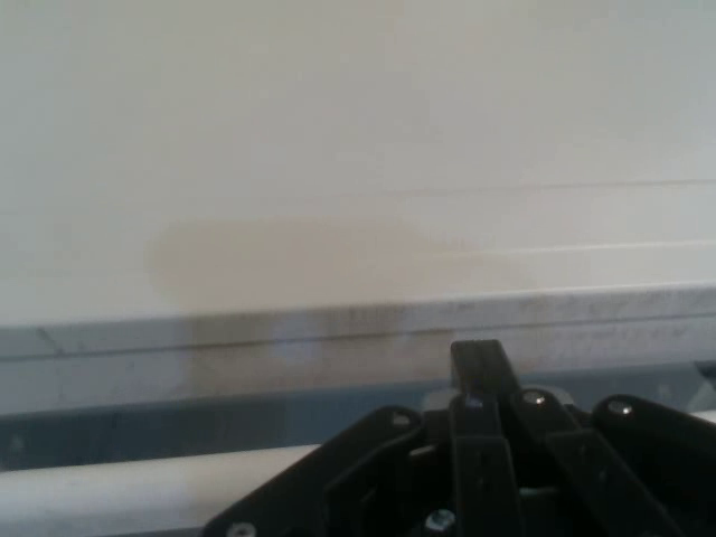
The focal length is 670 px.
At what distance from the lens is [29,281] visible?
0.212m

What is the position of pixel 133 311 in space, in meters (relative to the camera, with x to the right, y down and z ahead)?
(-0.069, 0.013, 0.207)

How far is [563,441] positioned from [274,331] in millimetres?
120

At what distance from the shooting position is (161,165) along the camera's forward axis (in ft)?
0.830

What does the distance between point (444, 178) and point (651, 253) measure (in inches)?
3.12

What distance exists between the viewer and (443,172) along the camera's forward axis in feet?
0.867

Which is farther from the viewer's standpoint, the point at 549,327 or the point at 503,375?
the point at 549,327

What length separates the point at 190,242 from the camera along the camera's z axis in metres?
0.229

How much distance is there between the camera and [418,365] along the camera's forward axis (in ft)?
0.798

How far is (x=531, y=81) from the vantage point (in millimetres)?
310

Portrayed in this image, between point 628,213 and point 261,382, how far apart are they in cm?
15.0

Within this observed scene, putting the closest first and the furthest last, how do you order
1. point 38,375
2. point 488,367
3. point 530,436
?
point 530,436, point 488,367, point 38,375

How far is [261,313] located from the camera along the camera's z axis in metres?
0.213

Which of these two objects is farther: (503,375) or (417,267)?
(417,267)

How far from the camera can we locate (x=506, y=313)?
23.0 centimetres

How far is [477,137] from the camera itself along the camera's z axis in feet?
0.921

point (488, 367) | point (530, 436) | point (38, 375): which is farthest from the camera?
point (38, 375)

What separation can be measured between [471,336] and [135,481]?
0.383 feet

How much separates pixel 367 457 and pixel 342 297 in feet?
0.329

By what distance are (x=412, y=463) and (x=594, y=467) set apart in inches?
1.36

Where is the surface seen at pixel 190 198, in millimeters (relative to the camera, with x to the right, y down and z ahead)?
(-60, -25, 243)

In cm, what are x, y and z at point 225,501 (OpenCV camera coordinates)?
(-3.7, 6.5, 18.9)

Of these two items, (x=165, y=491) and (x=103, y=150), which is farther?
(x=103, y=150)
